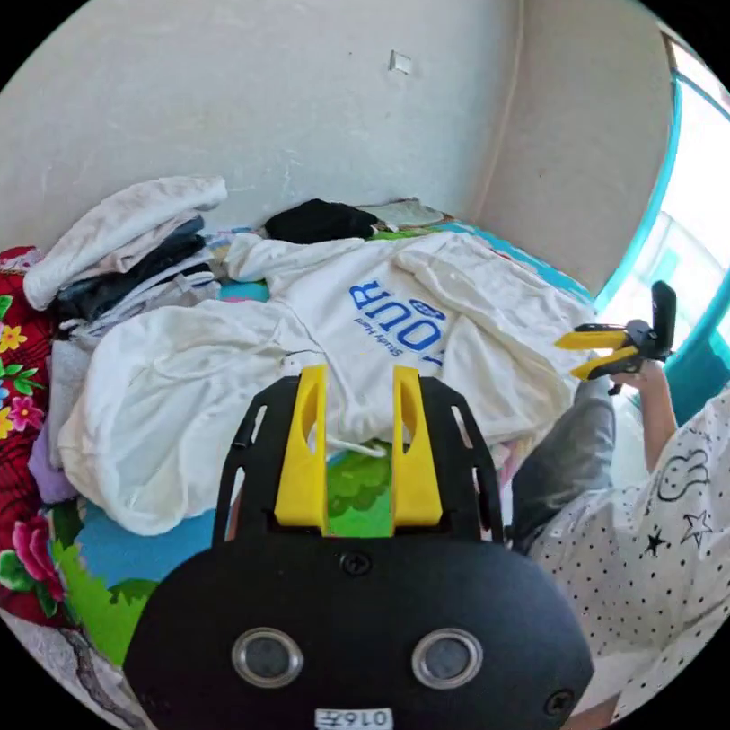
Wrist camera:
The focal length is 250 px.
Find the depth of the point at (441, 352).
About 42.0 centimeters.
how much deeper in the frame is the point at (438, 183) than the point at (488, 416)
About 75.8 centimeters.
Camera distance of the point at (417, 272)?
About 58.6 centimeters.
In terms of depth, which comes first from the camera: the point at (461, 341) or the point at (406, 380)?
The point at (406, 380).
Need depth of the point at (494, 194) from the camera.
About 140.7 centimeters.
